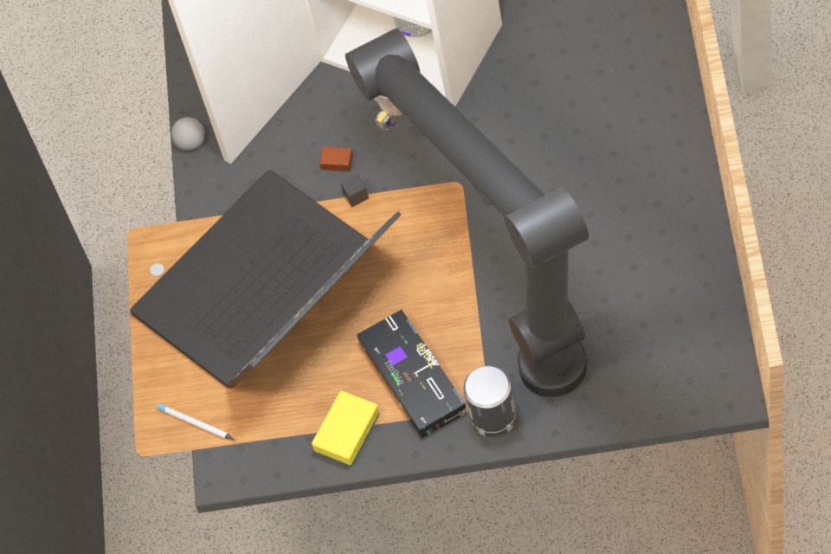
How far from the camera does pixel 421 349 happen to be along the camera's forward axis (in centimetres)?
409.0

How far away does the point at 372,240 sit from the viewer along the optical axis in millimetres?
4008

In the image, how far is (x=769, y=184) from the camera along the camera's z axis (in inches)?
206.81

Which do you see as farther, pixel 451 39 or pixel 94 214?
pixel 94 214

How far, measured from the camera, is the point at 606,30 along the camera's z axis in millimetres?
4393

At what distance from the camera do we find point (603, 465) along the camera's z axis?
4.984 m

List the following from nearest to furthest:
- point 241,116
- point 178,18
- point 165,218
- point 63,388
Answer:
point 178,18
point 241,116
point 63,388
point 165,218

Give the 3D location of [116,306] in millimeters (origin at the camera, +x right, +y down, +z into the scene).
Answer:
(-620, 62, 5301)

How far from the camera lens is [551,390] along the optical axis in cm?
403.2

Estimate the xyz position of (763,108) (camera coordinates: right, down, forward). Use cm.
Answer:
(72.7, -35.2, 534.7)

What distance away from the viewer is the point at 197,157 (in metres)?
4.366

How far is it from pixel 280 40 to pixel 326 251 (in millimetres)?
366

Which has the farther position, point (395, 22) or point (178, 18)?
point (395, 22)

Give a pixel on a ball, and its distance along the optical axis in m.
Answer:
[188,133], 4.331 m

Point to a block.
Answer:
(336, 158)

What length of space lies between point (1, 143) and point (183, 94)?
1.347 feet

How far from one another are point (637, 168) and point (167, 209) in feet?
4.801

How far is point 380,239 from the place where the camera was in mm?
4240

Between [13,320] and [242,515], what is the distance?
74.7 centimetres
